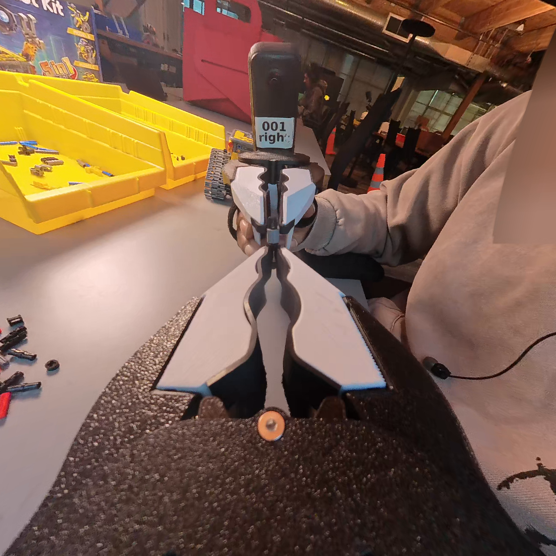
Q1. Find the distance between the point at 140,161 and the camera. Report lengths in cm. Reply in plain English.
A1. Looks like 39.1 cm.

Q2. The point at 409,380 closer than 4 cm to the lens?
A2. no

Q3. Can you see whether the point at 353,170 or the point at 311,366 is farther from the camera? Reply in plain English.
A3. Looks like the point at 353,170.

Q4. Give me the range from the camera to the point at 190,383. Report lengths in cm. Reply in plain English.
A4. Estimated at 6.4 cm.

Q5. How far away from the viewer does the point at 424,387 sit in cm? Reply in plain English.
A5. Approximately 6.4 cm.

Q6. Tell me the distance from the viewpoint to the point at 108,296. Report lengths in cm. Reply in plain English.
A6. Somewhere near 23.7 cm.

